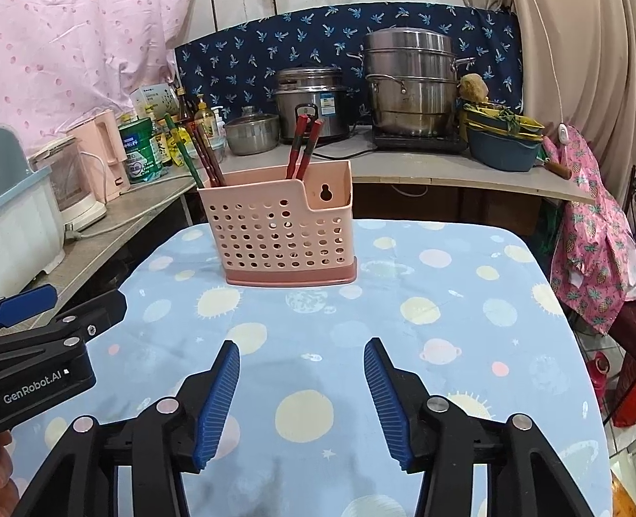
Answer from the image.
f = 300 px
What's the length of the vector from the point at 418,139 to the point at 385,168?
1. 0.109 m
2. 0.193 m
2.
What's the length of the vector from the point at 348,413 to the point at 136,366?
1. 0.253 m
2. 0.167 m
1.
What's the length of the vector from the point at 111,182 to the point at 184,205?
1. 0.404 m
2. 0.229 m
2.
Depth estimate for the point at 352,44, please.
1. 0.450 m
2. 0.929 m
2.
